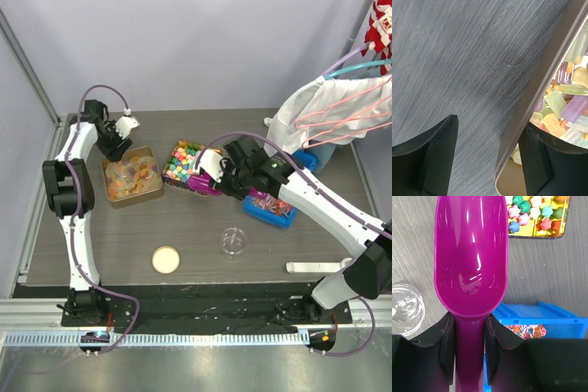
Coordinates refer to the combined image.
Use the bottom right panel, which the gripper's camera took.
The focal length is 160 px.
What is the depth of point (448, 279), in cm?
12.8
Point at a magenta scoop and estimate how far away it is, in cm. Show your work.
Pixel: (471, 257)
Opposite edges: (437, 294), (504, 294)
Size in pixels = 504 - 437 = 67 px
Physical size ≈ 5.2 cm
Distance from the camera = focal length × physical size / size in pixels = 160 × 5.2 / 67 = 12.4 cm
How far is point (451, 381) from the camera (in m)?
0.10
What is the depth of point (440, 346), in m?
0.07
